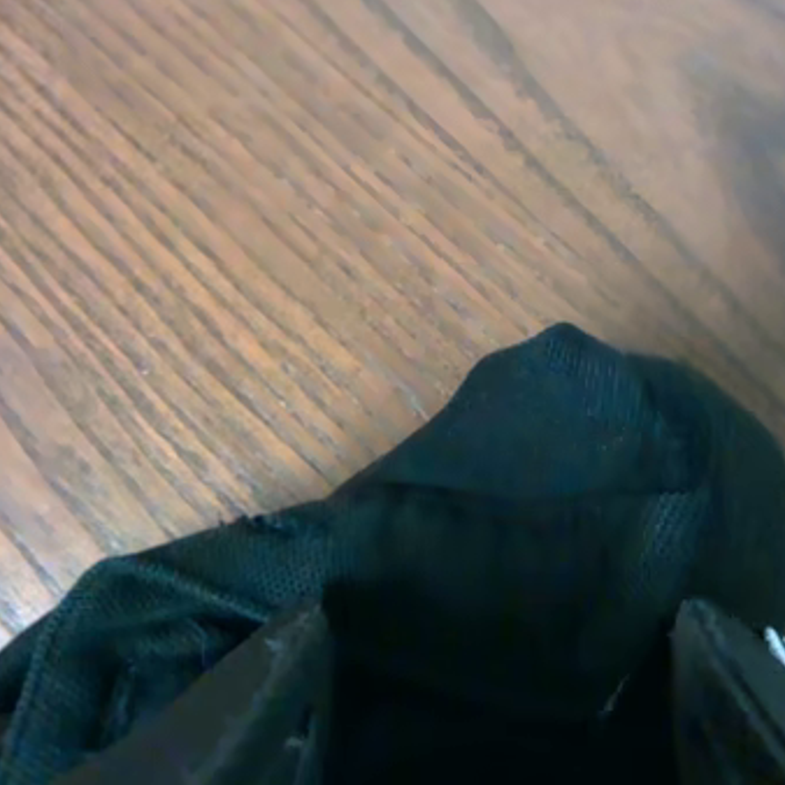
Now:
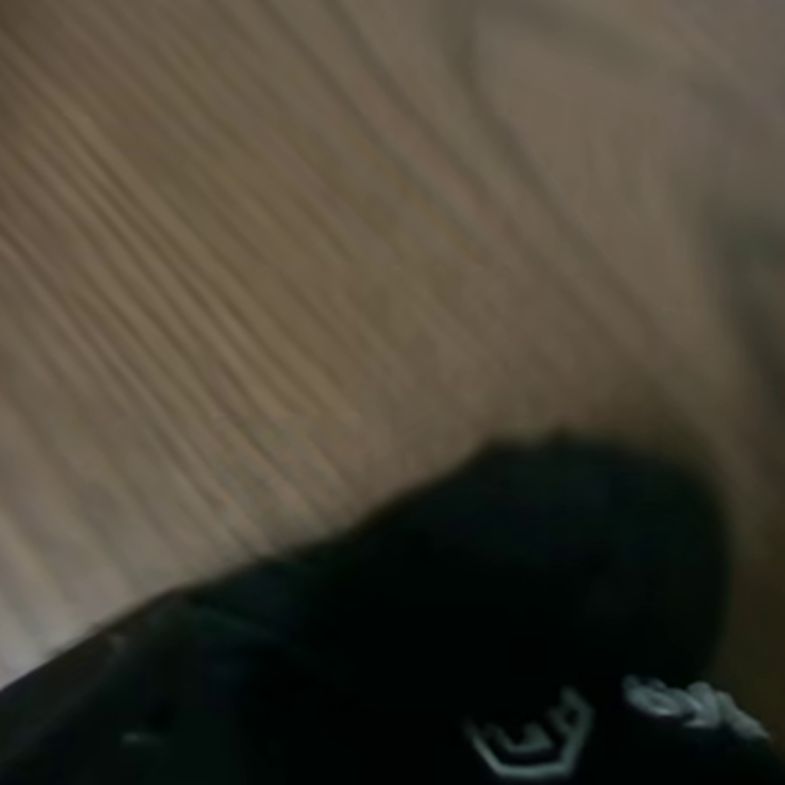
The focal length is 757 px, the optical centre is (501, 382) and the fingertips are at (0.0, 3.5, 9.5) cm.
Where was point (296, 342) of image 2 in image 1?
[275, 279]
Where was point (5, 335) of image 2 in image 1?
out of view
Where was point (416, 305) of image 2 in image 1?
[407, 229]
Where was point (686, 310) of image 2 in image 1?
[707, 216]
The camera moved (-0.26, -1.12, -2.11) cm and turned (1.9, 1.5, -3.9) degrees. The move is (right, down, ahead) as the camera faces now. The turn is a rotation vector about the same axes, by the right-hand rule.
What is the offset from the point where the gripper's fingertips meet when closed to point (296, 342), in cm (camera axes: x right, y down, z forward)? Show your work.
In image 1: (275, 279)
Lens distortion: small
With the camera's turn undone = (275, 279) rotated by (-1.9, -1.5, 3.9) degrees = (261, 288)
Shift in y = 288 - 342 = -54 px
Pixels from centre = 288 - 382 = -94 px
Depth = (focal length × move down - pixels from centre × move ahead) / shift = (757 × (-1.12) - (-94) × (-2.11)) / (-54) = (-847.84 - 198.34) / (-54) = -1046.18 / (-54) = 19.4 cm
Right of the camera = (x - centre x) × depth / focal length = (296 - 501) × 19.4 / 757 = -5.3 cm
Down from the camera = (y - centre y) × depth / focal length = (342 - 382) × 19.4 / 757 = -1.0 cm
From the fingertips = (right, down, depth) - fingertips = (-5.3, -1.0, 19.4) - (0.0, 3.5, 9.5) = (-5.3, -4.5, 9.9) cm
Is that point where the fingertips would close? no
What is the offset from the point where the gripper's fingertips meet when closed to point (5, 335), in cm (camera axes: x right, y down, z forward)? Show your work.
In image 1: out of view, so can't triangulate
Depth ≈ 18.5 cm
Right of the camera ≈ -12.3 cm
Down from the camera ≈ -1.2 cm
From the fingertips = (right, down, depth) - fingertips = (-12.3, -1.2, 18.5) - (0.0, 3.5, 9.5) = (-12.3, -4.7, 9.0) cm
Is that point where the fingertips would close? no
